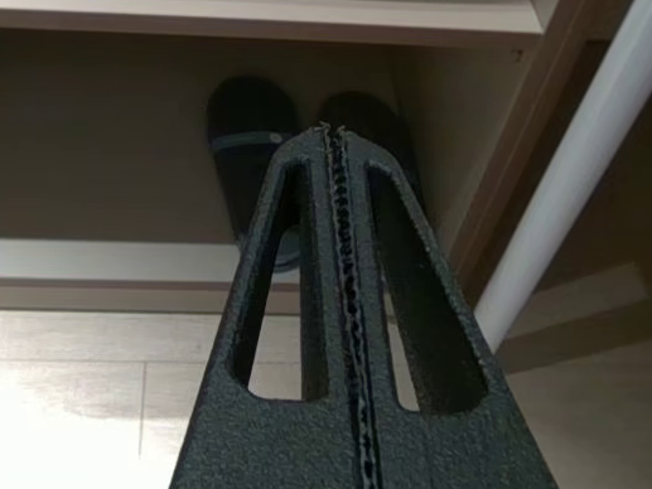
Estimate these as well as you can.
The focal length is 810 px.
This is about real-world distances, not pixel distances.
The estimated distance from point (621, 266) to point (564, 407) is 21.6 cm.
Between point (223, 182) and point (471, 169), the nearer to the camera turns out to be point (471, 169).
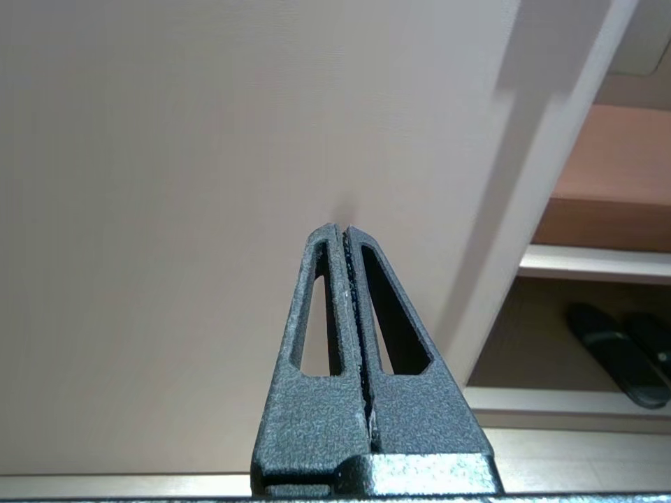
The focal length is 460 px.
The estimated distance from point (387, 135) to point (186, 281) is 27.6 cm.
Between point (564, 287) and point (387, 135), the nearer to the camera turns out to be point (387, 135).
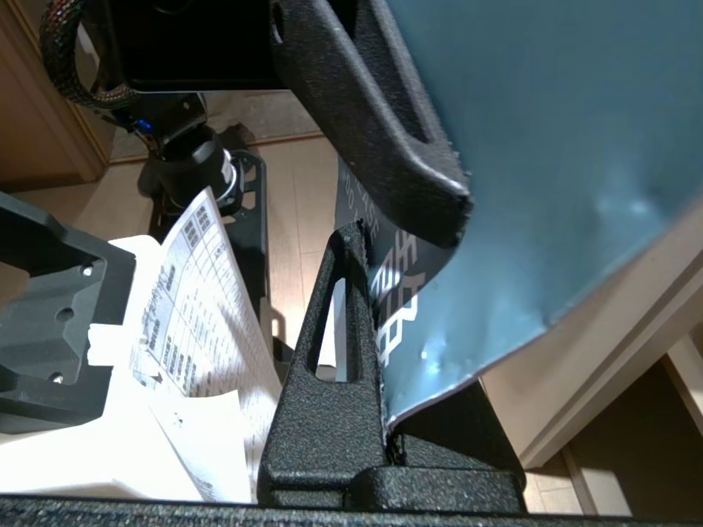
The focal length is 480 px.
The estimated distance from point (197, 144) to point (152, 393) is 37.2 cm.
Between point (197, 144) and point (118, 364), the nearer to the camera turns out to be point (118, 364).
